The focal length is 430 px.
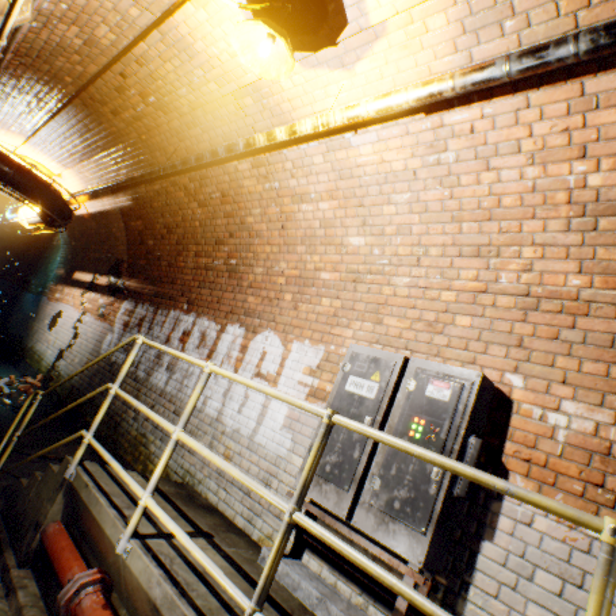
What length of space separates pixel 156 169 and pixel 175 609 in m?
5.03

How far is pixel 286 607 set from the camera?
9.61 ft

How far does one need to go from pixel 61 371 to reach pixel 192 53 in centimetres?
750

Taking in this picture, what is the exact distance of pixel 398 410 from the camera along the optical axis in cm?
330

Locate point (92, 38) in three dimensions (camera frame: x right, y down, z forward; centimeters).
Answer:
(-223, -280, 443)

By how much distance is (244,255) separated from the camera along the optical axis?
18.9ft

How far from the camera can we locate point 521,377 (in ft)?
10.0

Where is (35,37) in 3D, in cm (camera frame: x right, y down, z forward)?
(-289, -288, 454)

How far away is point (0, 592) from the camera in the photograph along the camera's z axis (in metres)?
3.48

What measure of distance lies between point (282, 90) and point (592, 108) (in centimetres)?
258

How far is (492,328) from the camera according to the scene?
329 centimetres

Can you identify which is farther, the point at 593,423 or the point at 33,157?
the point at 33,157

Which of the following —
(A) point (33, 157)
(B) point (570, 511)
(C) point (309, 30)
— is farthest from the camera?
(A) point (33, 157)

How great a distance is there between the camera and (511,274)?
3.21 m

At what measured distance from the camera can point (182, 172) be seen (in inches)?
245

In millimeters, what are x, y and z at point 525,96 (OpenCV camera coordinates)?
(1424, -1381, 2792)

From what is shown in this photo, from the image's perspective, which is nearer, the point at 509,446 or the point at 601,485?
the point at 601,485

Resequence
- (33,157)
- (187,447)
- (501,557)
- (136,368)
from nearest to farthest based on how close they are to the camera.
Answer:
(501,557)
(187,447)
(136,368)
(33,157)

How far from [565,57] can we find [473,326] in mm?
1880

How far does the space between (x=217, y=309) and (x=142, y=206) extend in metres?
3.01

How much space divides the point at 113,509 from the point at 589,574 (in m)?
3.12

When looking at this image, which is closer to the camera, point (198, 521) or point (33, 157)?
point (198, 521)

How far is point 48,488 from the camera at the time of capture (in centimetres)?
397
